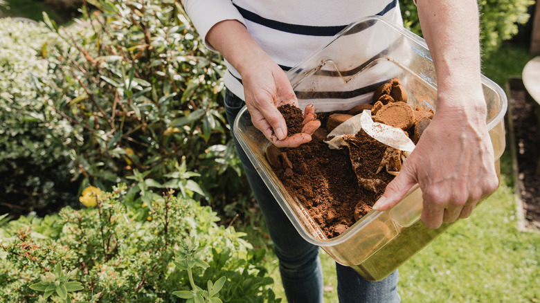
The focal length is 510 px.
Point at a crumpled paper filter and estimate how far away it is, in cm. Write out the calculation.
Position in the image: (372, 131)
Endpoints: (334, 129), (412, 141)
Apparent span = √((412 - 334)² + (141 - 129)²) = 79 px
Real span ≈ 9.7 cm
Distance from the camera = focal length · real span / apparent span = 510 · 9.7 / 79 = 62.6 cm
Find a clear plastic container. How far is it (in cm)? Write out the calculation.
Position in the image: (345, 91)
Endpoints: (360, 274), (374, 16)
Apparent span = √((374 - 360)² + (274 - 16)²) = 258 px
Real span ≈ 35.8 cm
Distance from the camera = focal length · real span / apparent span = 510 · 35.8 / 258 = 70.8 cm
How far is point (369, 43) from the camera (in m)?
0.717
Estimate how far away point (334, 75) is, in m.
0.739
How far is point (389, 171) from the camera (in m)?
0.601
